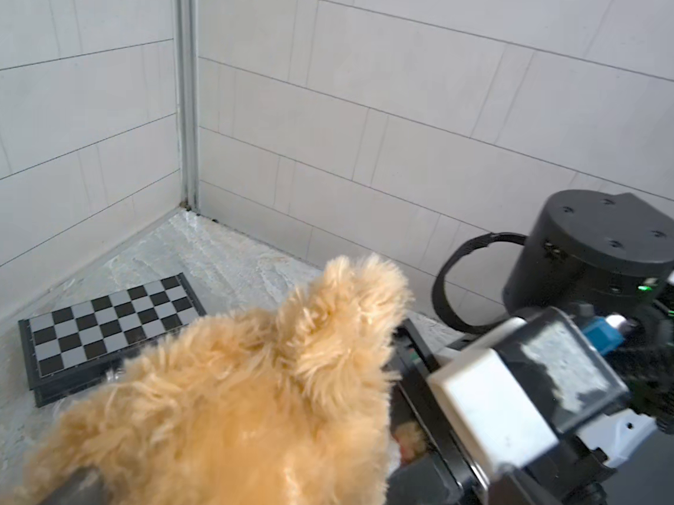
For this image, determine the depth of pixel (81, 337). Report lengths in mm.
531 millimeters
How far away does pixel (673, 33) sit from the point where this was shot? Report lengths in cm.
54.6 centimeters
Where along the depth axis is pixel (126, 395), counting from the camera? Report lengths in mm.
91 millimeters
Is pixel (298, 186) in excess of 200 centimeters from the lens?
No
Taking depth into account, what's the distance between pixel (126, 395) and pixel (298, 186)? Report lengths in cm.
75.7 centimeters
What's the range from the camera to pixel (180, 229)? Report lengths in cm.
82.8 centimeters
